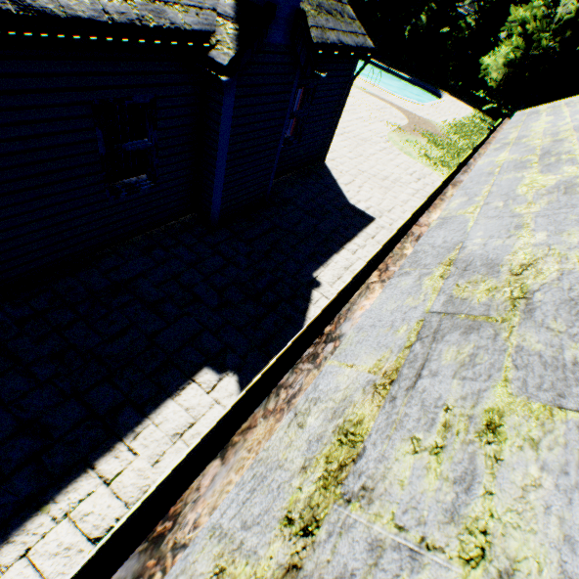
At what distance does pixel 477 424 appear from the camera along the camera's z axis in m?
0.87

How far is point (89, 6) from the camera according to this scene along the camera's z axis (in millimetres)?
3562

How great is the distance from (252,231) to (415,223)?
513cm

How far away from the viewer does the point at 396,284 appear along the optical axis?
68.3 inches

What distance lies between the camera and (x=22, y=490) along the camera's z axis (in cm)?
337

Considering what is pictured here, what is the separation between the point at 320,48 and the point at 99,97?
5.29 metres

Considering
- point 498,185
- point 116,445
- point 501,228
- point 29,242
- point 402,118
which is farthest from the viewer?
point 402,118

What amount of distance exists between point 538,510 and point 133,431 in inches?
174

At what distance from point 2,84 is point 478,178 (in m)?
5.23

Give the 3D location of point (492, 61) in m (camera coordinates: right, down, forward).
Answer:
(15.43, -17.35, 23.75)

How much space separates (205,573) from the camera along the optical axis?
2.41 ft

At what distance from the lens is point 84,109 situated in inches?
167

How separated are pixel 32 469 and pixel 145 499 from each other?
3793mm

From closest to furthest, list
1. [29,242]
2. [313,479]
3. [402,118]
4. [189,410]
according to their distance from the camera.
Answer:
1. [313,479]
2. [189,410]
3. [29,242]
4. [402,118]

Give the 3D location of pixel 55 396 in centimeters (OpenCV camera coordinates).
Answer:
(-301, 138, 405)

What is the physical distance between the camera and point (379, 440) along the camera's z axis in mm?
911

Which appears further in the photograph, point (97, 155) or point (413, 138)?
point (413, 138)

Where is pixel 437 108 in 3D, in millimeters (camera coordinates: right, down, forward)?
(11509, -14073, 24268)

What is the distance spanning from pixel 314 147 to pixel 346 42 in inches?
115

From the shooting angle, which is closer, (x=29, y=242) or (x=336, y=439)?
(x=336, y=439)

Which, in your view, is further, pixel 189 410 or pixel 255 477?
pixel 189 410

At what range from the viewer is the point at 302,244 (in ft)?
25.2

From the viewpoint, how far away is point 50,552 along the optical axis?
311cm
